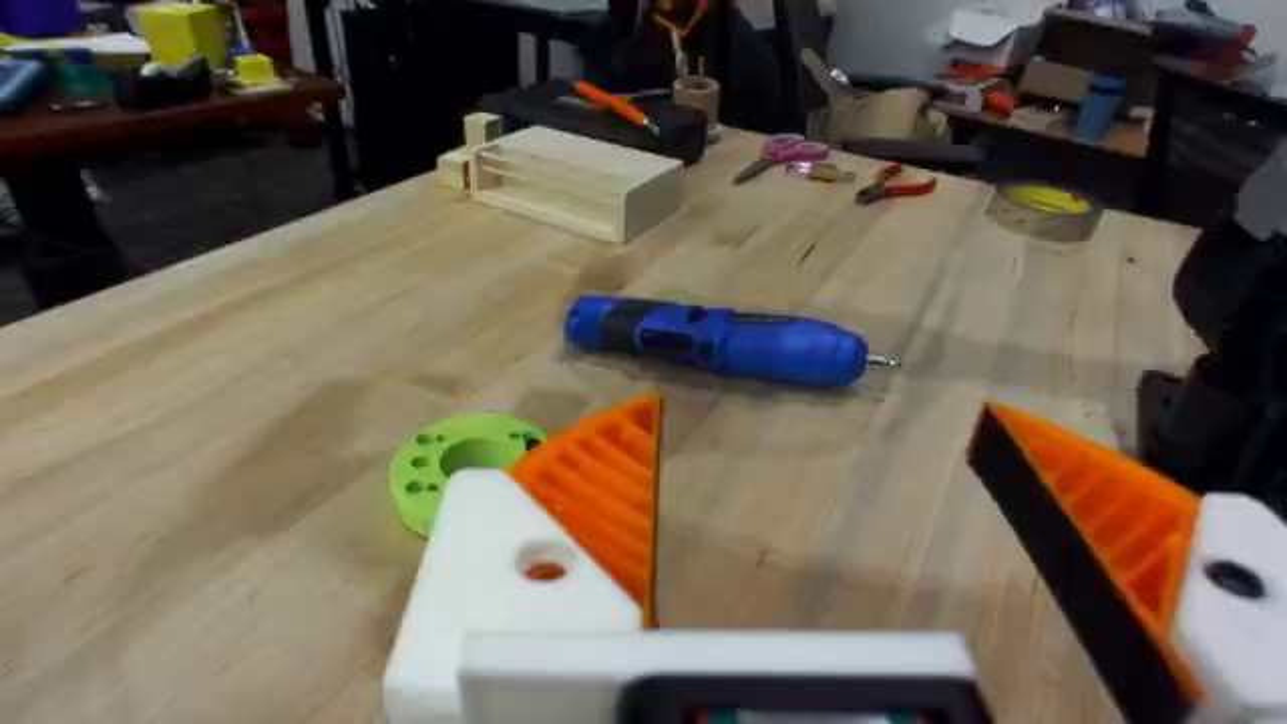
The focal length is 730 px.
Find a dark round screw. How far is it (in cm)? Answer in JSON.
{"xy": [1231, 574], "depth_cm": 13.5}
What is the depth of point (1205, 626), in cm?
12.4
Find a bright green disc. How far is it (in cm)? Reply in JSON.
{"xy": [467, 441], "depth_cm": 40.5}
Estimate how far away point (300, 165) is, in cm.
296.7
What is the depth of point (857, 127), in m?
1.522
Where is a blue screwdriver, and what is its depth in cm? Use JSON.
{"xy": [775, 348], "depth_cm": 47.7}
